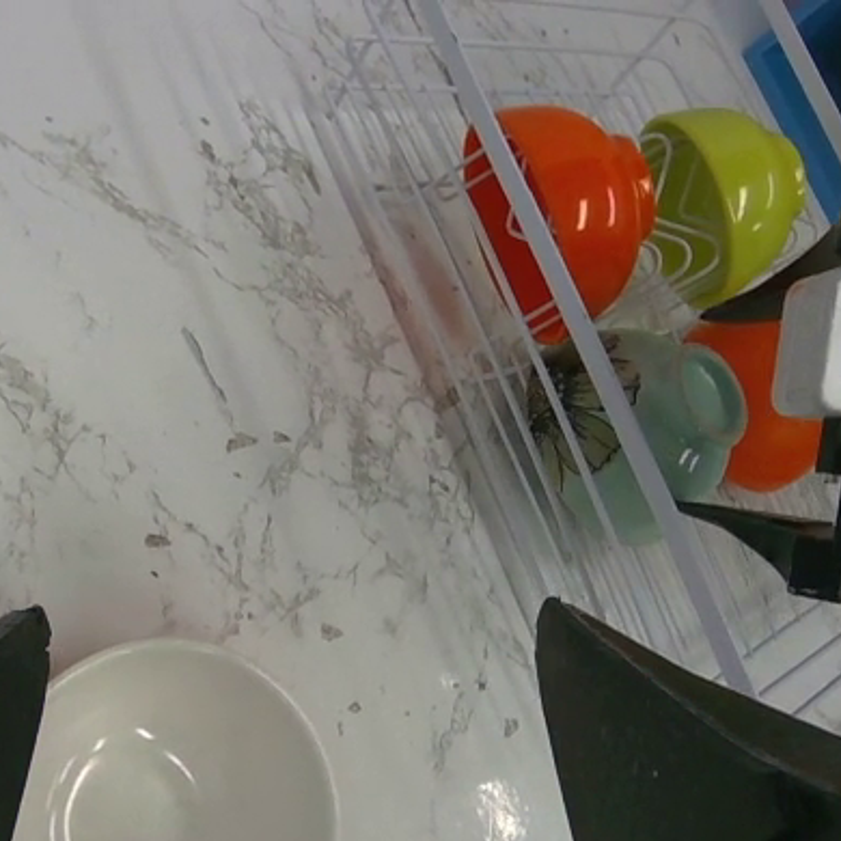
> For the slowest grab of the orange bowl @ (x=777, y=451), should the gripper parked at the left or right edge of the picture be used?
left
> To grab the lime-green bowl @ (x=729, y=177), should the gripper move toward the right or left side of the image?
right
